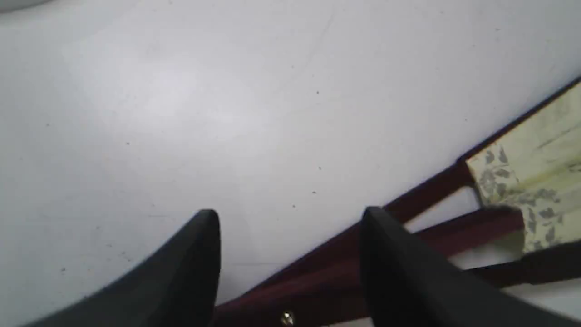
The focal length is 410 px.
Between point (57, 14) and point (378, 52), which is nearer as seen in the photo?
point (57, 14)

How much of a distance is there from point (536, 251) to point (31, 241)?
0.678 feet

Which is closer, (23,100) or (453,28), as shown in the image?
(23,100)

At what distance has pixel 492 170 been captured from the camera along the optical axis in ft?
0.659

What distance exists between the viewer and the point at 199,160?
0.170 meters

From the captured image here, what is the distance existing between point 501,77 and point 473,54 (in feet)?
0.063

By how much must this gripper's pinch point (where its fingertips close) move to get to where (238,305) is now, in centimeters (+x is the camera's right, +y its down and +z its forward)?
(-1.9, 3.2, 3.0)

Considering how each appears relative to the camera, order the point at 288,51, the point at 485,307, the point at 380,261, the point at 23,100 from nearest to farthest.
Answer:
the point at 485,307 → the point at 380,261 → the point at 23,100 → the point at 288,51

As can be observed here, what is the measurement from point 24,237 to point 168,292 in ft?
0.349

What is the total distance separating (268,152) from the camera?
0.582 feet

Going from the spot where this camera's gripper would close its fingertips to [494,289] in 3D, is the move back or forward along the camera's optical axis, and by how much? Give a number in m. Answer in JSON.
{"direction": "back", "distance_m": 0.047}

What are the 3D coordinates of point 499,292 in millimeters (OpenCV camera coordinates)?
(38, 27, 73)

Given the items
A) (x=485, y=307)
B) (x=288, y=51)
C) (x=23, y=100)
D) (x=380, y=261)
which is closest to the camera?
(x=485, y=307)

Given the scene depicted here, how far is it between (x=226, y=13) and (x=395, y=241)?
13.0 centimetres

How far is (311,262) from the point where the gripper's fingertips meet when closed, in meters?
0.054

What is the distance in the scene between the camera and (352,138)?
0.187m

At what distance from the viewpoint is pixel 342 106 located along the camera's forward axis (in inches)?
7.42

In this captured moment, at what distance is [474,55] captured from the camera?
212 mm

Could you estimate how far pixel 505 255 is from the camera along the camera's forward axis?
185 mm

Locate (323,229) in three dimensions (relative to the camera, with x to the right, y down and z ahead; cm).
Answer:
(1.7, 3.9, 17.8)

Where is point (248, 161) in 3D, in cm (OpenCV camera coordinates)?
(-1.6, 1.0, 17.4)

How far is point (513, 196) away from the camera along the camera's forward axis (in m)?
0.196

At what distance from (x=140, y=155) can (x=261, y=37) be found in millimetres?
74

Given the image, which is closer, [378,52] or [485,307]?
[485,307]

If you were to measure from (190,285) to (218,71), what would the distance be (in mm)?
110

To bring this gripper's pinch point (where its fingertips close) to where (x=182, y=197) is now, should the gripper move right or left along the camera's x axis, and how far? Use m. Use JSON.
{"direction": "left", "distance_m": 0.043}

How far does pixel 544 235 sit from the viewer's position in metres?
0.183
